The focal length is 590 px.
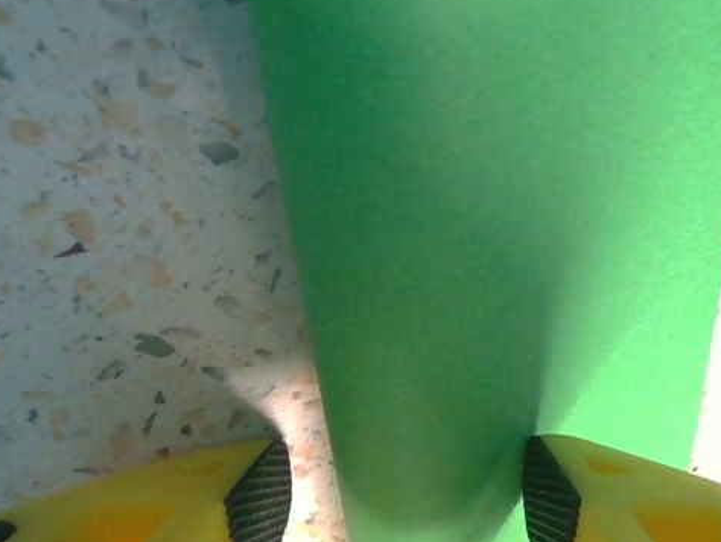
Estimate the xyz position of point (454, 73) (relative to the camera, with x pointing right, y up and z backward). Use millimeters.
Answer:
(12, 24, -71)

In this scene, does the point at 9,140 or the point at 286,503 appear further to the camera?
the point at 286,503

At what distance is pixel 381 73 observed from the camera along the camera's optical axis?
68mm

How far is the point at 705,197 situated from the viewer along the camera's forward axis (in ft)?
0.32

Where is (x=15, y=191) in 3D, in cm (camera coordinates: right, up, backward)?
(-3.7, 0.9, -6.4)

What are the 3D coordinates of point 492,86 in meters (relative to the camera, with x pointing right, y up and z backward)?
(0.017, 0.024, -0.074)

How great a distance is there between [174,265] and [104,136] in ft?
0.06

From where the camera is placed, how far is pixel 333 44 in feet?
0.21

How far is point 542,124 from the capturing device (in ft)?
0.26

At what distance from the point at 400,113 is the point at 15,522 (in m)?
0.06

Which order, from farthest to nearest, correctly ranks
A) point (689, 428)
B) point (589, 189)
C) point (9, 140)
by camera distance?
point (689, 428), point (589, 189), point (9, 140)

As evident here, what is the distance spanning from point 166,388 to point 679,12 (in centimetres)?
8.9

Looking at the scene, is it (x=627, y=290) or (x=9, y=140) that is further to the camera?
(x=627, y=290)

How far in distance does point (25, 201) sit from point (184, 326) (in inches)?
0.94

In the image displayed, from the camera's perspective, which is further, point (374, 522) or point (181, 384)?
point (374, 522)

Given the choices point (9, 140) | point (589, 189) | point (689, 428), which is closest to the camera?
point (9, 140)

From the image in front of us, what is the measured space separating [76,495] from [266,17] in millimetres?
59

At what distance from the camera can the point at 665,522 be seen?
0.07 m

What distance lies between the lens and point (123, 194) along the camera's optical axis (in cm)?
6.8

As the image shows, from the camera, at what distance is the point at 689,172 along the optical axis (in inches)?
3.70

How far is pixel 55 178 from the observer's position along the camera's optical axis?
6.5cm

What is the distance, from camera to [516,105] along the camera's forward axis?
76 mm

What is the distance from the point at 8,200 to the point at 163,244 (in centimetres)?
1.7
